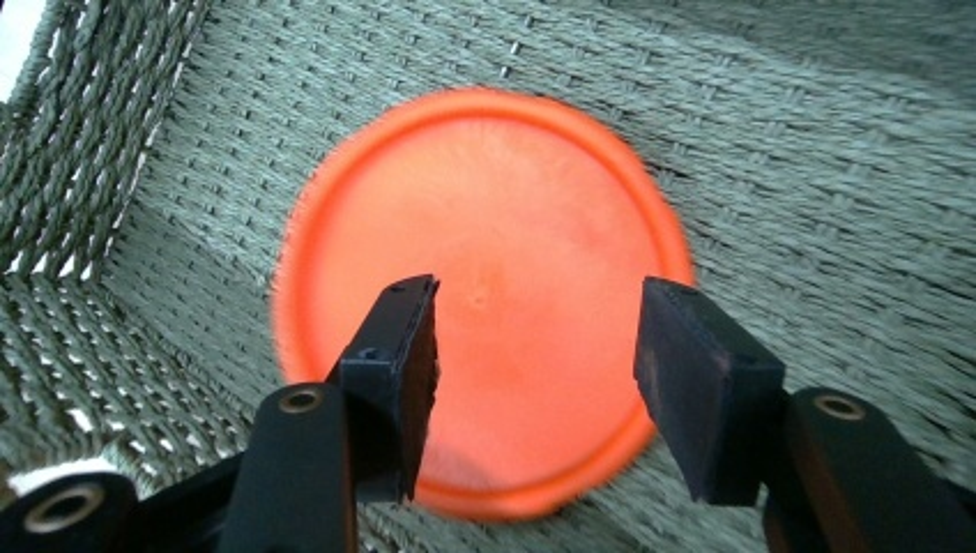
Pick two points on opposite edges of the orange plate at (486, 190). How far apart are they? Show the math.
Actual span ≈ 15.4 cm
Opposite edges: (338, 152), (647, 439)
Apparent span = √((647 − 338)² + (439 − 152)²) = 422 px
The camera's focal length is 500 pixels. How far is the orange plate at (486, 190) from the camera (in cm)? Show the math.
Depth = focal length × actual span ÷ apparent span = 500 × 15.4 ÷ 422 = 18.2 cm
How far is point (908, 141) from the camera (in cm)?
14.9
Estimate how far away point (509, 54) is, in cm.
20.1
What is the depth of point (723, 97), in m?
0.170
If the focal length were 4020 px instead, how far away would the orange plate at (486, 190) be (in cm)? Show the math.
Depth = focal length × actual span ÷ apparent span = 4020 × 15.4 ÷ 422 = 146.7 cm
